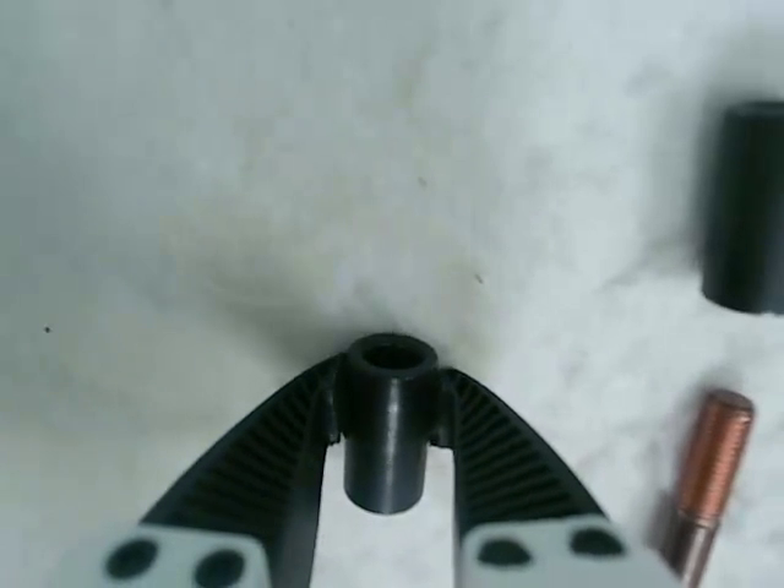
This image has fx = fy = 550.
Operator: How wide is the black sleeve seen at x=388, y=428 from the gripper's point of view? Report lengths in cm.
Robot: ~2 centimetres
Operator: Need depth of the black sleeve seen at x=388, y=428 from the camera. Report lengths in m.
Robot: ~0.11 metres
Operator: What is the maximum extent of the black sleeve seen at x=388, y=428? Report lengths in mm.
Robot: ~41 millimetres
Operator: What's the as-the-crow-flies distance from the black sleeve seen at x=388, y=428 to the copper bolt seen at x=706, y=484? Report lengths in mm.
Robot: ~70 millimetres
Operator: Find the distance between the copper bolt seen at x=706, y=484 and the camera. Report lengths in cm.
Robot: ~12 centimetres
